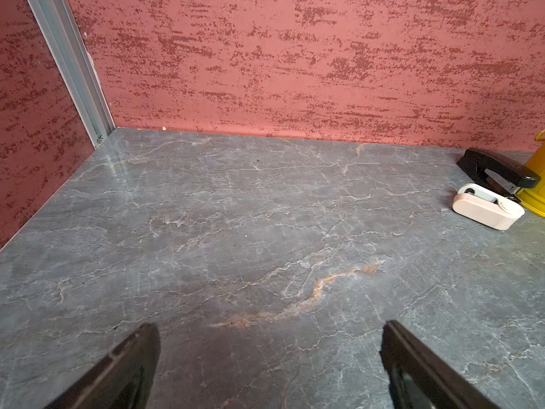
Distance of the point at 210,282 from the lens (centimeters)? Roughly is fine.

21

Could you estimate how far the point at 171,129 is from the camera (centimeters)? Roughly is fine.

44

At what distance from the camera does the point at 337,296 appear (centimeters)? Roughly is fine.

21

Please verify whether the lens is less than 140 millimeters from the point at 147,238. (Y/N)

N

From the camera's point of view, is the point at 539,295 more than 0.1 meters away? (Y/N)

Y

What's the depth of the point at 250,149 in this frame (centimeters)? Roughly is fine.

38

